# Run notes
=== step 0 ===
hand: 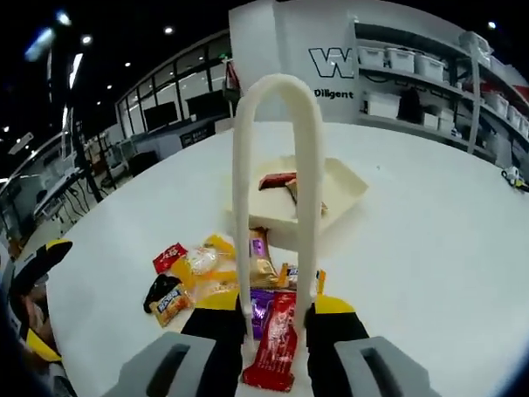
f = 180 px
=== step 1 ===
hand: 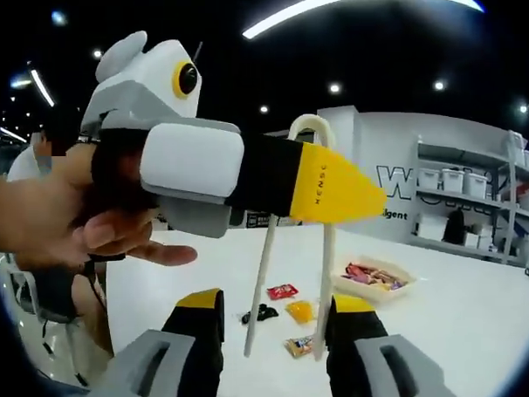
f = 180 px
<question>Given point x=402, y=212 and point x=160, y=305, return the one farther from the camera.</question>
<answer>That's point x=402, y=212.</answer>
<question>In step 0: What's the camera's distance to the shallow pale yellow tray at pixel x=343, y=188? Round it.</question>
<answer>Depth: 28 cm.</answer>
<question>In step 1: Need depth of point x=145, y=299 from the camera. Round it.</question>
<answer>It's 19 cm away.</answer>
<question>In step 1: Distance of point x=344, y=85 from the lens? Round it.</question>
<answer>I'd estimate 232 cm.</answer>
